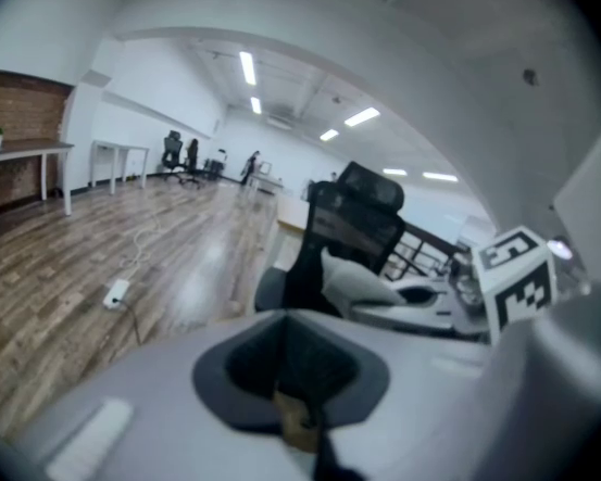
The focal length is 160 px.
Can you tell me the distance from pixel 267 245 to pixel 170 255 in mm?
1205

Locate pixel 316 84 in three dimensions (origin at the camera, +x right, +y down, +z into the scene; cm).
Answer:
(49.0, -376.8, 299.3)

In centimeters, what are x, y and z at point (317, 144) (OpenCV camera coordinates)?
(71.3, -359.8, 559.3)

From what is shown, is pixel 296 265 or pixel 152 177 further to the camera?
pixel 152 177

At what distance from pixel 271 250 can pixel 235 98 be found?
20.868ft

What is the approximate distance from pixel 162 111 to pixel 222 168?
2.92 metres

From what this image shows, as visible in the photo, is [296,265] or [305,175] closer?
[296,265]

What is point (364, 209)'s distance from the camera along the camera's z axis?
0.75 meters

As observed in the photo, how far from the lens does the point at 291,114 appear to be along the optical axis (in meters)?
4.93

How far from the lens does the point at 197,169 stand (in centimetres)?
318.0

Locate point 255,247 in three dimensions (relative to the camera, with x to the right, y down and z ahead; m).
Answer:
(-0.554, 0.085, 1.981)

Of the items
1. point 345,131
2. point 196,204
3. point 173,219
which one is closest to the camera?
point 173,219

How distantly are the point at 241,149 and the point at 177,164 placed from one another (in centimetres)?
293.1

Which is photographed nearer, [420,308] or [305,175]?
[420,308]

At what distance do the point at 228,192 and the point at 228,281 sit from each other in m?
3.50

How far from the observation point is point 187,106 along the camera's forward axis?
2670 mm

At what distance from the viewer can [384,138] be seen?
13.820 ft

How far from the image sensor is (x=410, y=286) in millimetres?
173

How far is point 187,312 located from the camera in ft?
2.76

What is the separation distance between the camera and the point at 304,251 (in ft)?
2.42

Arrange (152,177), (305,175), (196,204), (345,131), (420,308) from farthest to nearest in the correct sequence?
(305,175) > (345,131) > (152,177) > (196,204) > (420,308)

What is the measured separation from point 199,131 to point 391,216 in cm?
559.7

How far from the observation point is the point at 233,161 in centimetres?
534.3
